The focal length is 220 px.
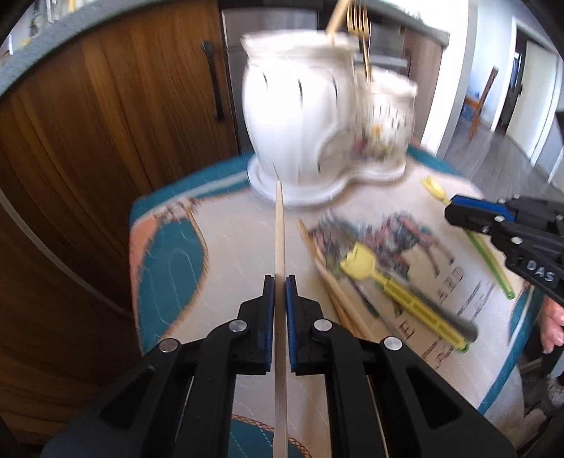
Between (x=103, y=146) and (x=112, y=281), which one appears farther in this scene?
(x=112, y=281)

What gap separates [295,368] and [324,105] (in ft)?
0.464

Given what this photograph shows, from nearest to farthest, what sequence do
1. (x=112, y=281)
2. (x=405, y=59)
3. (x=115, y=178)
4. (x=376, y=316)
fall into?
(x=376, y=316), (x=115, y=178), (x=112, y=281), (x=405, y=59)

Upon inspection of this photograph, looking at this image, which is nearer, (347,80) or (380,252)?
(347,80)

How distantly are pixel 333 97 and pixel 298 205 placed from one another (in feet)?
0.320

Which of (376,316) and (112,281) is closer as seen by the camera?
(376,316)

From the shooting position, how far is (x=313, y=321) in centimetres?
8.2

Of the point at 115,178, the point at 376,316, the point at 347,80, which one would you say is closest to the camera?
the point at 347,80

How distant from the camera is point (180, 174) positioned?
1.249 feet

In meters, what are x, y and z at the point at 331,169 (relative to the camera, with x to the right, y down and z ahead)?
(0.041, -0.049, 0.177)

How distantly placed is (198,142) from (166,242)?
0.812 ft

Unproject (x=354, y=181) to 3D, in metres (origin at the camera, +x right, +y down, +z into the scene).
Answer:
(0.082, -0.054, 0.237)

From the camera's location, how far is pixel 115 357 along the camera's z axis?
0.343 m

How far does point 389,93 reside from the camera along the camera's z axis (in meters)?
0.144

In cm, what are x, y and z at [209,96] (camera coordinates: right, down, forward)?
(-12.2, -22.4, 31.4)

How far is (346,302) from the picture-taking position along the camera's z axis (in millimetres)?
155

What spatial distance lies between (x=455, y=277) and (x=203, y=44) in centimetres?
43.7

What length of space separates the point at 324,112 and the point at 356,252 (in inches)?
4.30

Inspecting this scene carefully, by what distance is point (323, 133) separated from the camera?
14.0cm

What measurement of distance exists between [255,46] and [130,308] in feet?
2.249

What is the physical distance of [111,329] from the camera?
399 millimetres

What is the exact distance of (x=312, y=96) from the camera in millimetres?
120

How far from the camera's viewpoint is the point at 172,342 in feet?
0.206
